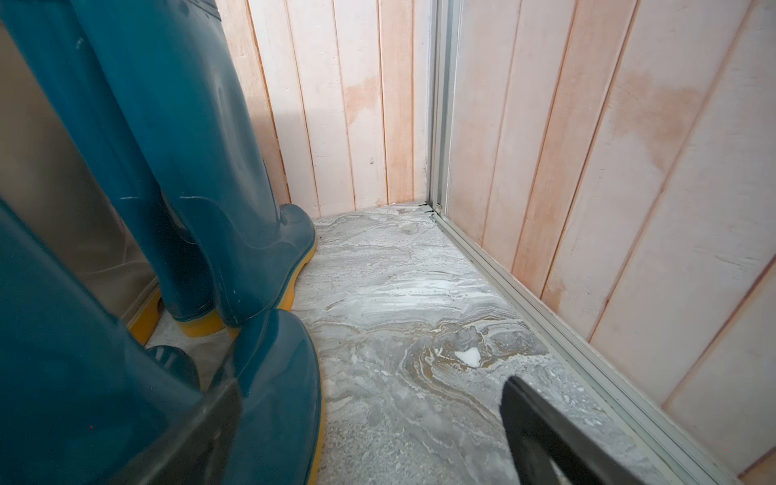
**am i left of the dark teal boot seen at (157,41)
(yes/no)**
No.

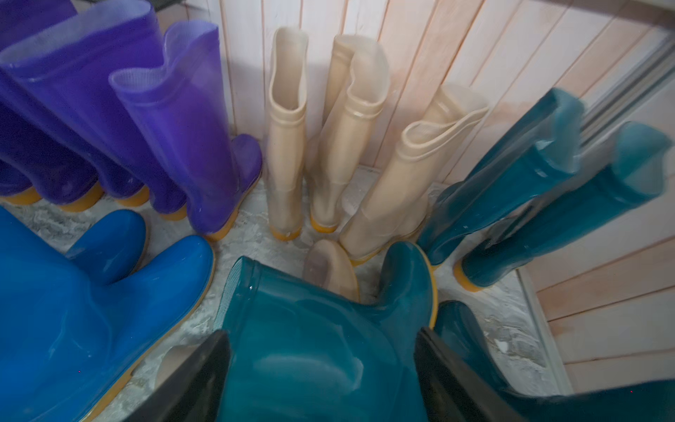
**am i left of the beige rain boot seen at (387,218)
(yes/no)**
Yes.

